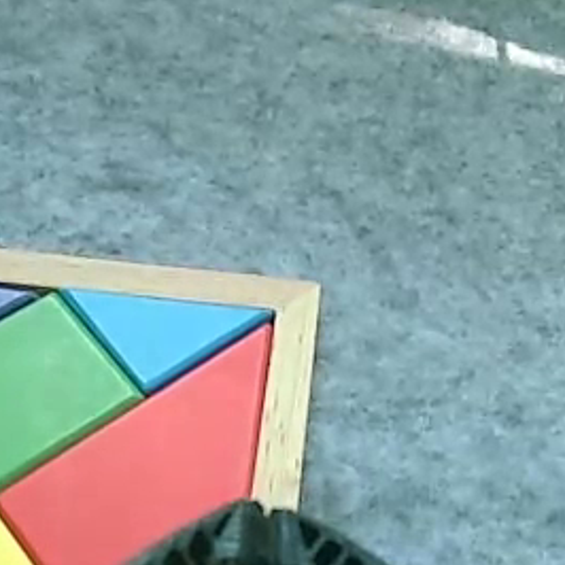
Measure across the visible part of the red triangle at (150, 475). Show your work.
Real span ≈ 5.2 cm
Edges: (30, 552), (260, 406)
Span in the image = √((260 − 30)² + (552 − 406)²) = 272 px
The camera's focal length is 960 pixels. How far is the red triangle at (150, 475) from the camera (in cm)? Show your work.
Depth = focal length × real span ÷ span in the image = 960 × 5.2 ÷ 272 = 18.4 cm
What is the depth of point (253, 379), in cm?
20.1
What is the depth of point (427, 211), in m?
0.243
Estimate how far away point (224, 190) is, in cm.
24.2
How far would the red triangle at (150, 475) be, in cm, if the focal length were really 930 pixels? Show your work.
Depth = focal length × real span ÷ span in the image = 930 × 5.2 ÷ 272 = 17.8 cm
